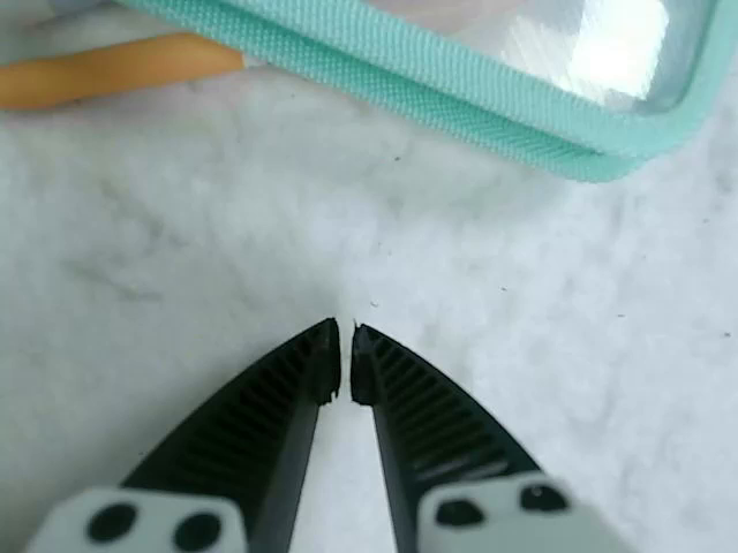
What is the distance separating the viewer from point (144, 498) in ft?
0.245

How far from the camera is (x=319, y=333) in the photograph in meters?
0.136

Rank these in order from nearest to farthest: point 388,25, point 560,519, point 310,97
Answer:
1. point 560,519
2. point 388,25
3. point 310,97

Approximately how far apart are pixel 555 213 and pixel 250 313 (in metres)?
0.106

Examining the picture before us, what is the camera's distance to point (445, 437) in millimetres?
96

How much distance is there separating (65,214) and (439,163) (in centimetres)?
11.4

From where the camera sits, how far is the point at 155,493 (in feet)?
0.260

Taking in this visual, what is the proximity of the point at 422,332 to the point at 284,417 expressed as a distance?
7.3 centimetres

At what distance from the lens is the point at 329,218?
16.4cm

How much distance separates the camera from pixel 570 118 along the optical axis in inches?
5.58

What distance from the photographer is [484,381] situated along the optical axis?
6.70 inches

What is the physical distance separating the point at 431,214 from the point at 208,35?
82 mm

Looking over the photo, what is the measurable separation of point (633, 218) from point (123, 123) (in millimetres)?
168

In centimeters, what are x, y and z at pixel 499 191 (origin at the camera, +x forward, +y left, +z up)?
(17.4, -4.0, 2.9)

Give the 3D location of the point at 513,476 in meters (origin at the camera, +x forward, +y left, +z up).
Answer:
(0.085, -0.022, -0.033)

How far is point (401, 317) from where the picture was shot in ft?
0.546

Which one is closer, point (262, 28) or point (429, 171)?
point (262, 28)

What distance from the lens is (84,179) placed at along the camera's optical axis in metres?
0.152

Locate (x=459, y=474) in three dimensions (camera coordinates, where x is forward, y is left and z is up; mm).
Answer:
(87, -13, -33)

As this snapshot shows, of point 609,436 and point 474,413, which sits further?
point 609,436

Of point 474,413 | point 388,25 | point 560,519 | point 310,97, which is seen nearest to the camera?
point 560,519

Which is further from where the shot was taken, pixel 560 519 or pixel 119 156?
pixel 119 156

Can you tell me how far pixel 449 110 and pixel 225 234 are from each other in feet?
0.248
